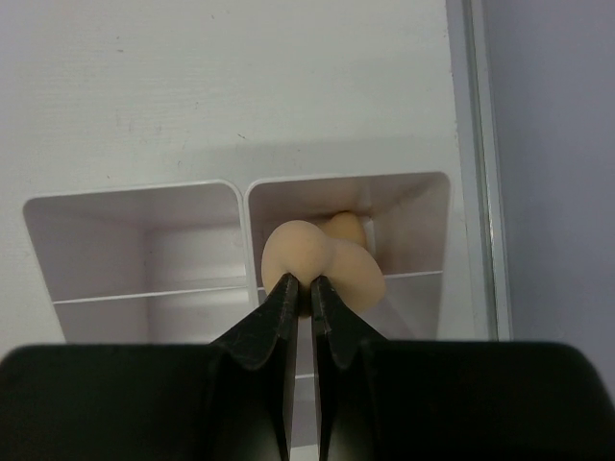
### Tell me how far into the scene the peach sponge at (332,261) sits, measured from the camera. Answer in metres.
0.139 m from the camera.

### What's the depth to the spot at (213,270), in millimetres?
Roughly 289 mm from the viewpoint.

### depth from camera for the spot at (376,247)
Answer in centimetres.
Close to 29.3 cm.

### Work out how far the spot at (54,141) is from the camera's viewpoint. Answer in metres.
It's 0.292 m away.

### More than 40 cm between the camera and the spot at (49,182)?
no

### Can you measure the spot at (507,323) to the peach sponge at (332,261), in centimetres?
Close to 26.0 cm.

